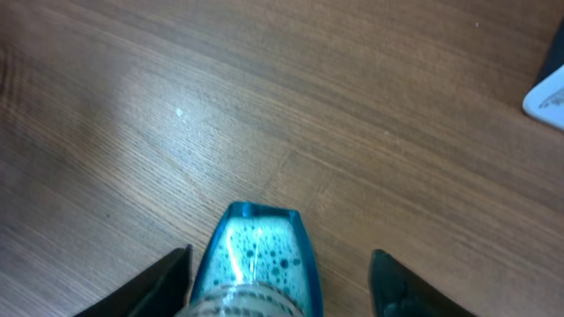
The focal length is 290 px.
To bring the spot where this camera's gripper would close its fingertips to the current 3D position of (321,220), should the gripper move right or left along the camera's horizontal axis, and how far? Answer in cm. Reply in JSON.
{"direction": "right", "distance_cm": 3.1}

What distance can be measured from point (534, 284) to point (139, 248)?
0.28m

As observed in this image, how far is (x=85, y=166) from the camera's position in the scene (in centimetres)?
23.3

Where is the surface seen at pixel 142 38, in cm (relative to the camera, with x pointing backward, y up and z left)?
(-26.5, 11.2, 12.8)

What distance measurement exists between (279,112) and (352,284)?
0.462ft

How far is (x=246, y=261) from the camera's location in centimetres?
7.7

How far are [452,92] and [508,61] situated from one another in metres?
0.06

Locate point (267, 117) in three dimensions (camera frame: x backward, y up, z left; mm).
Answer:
(-236, 33, 10)

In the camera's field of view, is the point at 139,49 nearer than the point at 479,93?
No

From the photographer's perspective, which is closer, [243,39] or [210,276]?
[210,276]

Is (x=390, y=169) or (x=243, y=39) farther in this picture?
(x=243, y=39)

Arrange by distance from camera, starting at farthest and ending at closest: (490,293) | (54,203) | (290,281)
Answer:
(54,203) > (490,293) > (290,281)

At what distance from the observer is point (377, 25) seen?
0.25 m

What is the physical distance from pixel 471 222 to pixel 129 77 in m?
0.30

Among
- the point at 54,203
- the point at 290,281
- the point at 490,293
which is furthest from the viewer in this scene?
the point at 54,203

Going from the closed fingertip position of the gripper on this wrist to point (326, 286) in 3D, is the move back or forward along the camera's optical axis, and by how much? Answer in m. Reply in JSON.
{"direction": "forward", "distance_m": 0.103}

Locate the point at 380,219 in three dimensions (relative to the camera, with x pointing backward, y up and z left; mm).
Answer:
(-208, -45, -74)

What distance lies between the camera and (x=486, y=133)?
221mm

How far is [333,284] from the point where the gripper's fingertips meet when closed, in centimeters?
12.2

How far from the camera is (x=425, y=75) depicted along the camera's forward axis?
0.24 m

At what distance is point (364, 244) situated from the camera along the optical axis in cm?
20.4

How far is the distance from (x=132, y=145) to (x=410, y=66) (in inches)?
9.53

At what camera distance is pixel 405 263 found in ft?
0.65

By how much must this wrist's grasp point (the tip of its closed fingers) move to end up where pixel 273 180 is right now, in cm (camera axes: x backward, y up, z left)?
(-12.6, 1.7, 0.4)

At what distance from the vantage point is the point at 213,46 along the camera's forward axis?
0.26 m

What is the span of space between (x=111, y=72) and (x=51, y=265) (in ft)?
0.54

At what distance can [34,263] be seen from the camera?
21.4 cm
